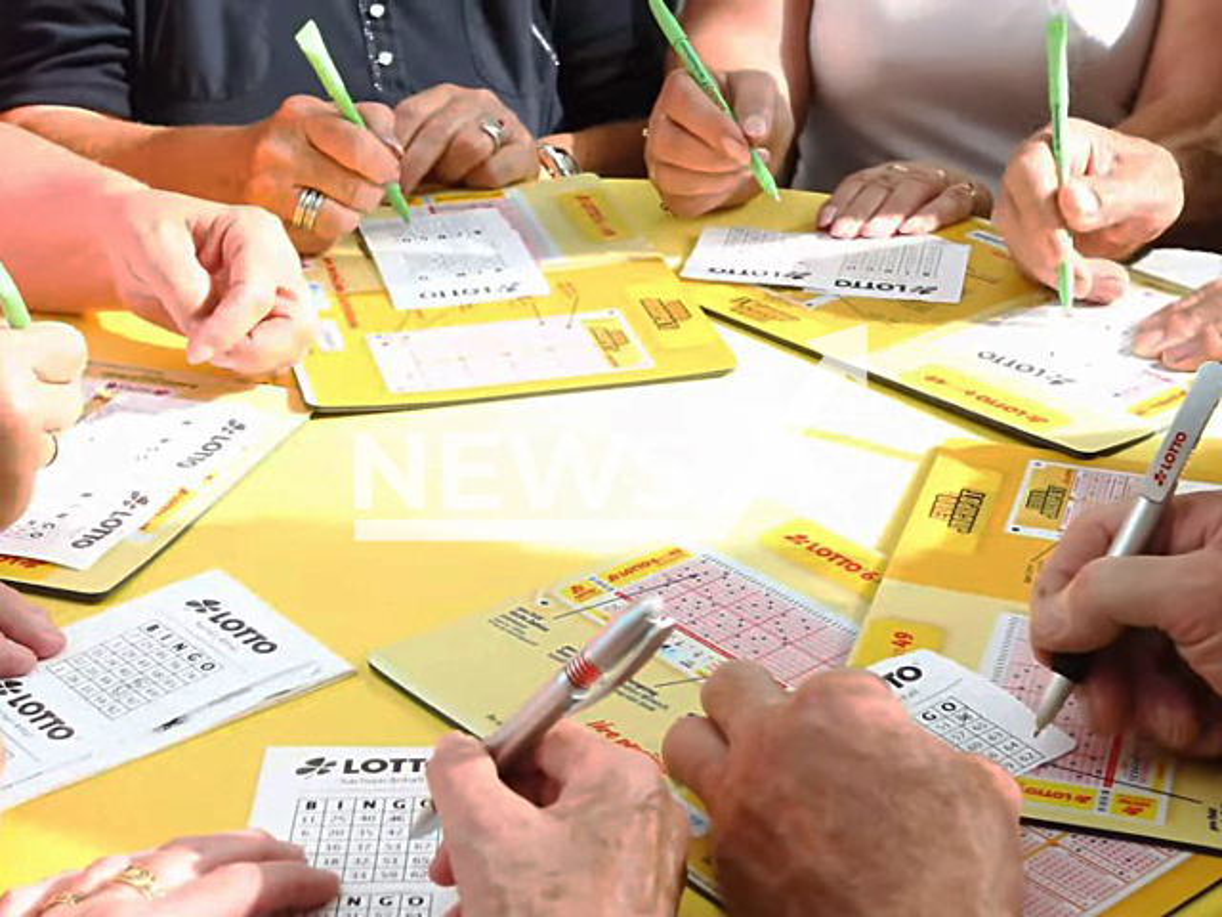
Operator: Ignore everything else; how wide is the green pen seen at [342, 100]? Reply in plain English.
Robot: That'd be about 0.01 meters.
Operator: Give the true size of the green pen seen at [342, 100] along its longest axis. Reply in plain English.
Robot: around 0.14 meters
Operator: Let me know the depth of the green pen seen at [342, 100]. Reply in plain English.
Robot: I'd say 1.58 meters.
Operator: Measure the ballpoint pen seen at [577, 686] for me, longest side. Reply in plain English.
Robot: I'd put the ballpoint pen seen at [577, 686] at 0.13 meters.
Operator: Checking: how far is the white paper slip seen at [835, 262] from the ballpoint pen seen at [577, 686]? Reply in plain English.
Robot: Straight line: 0.71 meters.
